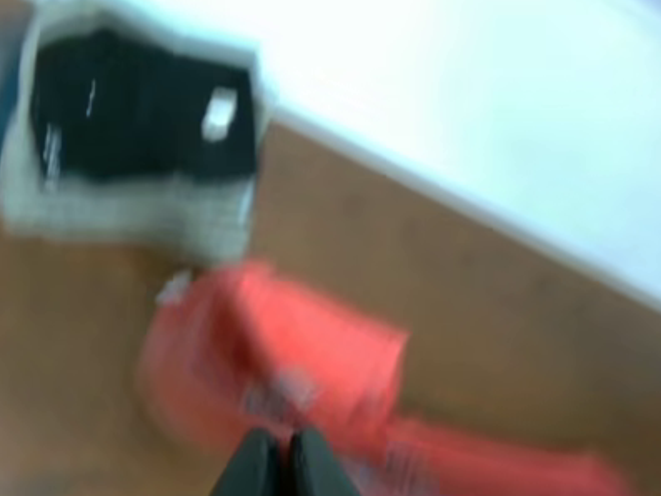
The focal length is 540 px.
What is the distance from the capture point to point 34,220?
504 mm

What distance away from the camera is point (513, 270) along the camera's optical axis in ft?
2.756

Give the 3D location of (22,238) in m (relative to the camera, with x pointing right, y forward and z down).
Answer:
(-0.314, 0.524, -0.010)

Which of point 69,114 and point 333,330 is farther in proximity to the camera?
point 333,330

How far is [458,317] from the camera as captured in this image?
74.1cm

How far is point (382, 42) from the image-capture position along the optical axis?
2.204 feet

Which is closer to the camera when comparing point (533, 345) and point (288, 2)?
point (288, 2)

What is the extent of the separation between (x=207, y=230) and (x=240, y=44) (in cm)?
21.3

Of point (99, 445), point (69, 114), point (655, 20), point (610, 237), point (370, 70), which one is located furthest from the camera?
point (610, 237)

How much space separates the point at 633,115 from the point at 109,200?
24.41 inches

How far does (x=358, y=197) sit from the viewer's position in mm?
766

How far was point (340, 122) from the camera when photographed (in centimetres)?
77.7

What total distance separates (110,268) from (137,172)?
108mm

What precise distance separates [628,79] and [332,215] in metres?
0.380

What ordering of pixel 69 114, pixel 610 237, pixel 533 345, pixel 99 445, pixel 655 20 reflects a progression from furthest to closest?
pixel 610 237 → pixel 533 345 → pixel 655 20 → pixel 69 114 → pixel 99 445

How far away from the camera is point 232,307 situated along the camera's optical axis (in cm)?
57.3

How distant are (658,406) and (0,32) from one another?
102.8 centimetres

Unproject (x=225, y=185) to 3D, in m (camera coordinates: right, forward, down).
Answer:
(-0.114, 0.577, -0.067)

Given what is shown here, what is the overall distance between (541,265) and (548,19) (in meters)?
0.393

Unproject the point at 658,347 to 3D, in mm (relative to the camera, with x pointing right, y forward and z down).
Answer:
(527, 912, 161)

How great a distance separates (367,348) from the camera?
627 mm

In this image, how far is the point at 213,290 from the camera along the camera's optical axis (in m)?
0.582

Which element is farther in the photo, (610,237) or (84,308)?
(610,237)
